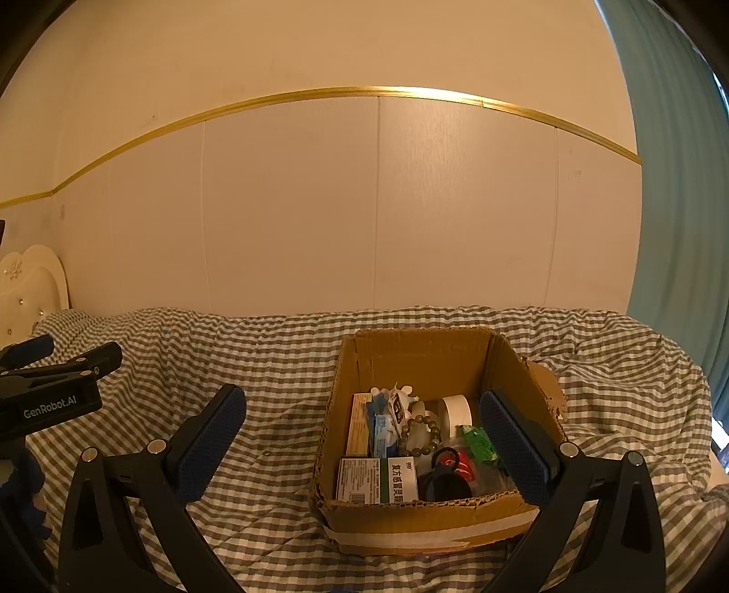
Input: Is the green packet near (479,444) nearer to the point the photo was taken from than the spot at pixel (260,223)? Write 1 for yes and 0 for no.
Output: 1
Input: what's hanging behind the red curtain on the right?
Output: the curtain is actually blue-green
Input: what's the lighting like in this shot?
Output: warm and a bit dim
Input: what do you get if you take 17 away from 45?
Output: 45 minus 17 is 28.
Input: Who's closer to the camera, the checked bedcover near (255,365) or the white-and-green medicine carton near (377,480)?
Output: the white-and-green medicine carton
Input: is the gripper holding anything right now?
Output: no, its jaws are open and empty
